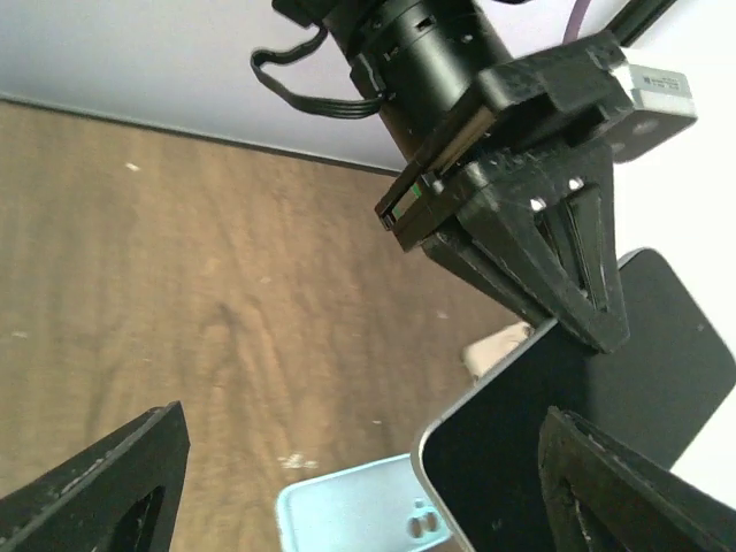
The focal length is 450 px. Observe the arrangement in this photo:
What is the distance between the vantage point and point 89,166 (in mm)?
416

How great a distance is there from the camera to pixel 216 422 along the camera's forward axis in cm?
35.6

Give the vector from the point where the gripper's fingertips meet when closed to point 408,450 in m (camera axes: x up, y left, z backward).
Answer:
(-0.131, -0.039, -0.329)

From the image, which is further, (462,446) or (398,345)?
(398,345)

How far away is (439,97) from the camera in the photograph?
0.538 feet

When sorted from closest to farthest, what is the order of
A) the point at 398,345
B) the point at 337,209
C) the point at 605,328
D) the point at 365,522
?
the point at 605,328, the point at 365,522, the point at 398,345, the point at 337,209

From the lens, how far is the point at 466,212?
0.521ft

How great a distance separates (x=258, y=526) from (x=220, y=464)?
54 mm

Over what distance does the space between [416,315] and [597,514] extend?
44.5cm

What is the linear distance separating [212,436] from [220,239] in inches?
7.41

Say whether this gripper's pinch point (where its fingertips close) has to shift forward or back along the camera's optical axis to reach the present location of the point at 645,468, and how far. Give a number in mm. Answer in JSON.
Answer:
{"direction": "back", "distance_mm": 27}

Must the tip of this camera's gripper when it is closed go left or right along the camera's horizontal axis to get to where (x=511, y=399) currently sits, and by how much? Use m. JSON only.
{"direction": "right", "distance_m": 0.049}

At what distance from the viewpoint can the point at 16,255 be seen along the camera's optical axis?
0.35m

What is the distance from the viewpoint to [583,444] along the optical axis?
0.249ft

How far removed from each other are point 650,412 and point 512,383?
0.06m

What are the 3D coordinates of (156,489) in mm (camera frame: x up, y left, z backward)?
(-39, 38, -82)

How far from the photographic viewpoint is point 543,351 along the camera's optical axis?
16.4 centimetres

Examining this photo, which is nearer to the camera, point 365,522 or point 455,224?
point 455,224

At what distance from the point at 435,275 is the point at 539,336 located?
1.312 feet

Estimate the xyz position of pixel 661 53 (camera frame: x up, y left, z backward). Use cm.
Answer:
(26.1, -34.8, -52.2)

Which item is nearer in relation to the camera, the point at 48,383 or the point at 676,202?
the point at 48,383

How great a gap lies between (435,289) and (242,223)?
0.24 metres

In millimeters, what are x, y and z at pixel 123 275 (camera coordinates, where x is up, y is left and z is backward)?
(0, 207, -380)

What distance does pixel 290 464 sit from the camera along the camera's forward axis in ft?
1.20

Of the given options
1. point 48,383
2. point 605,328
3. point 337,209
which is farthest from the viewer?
point 337,209

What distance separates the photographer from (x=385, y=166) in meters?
0.70

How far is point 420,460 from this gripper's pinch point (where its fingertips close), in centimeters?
5.4
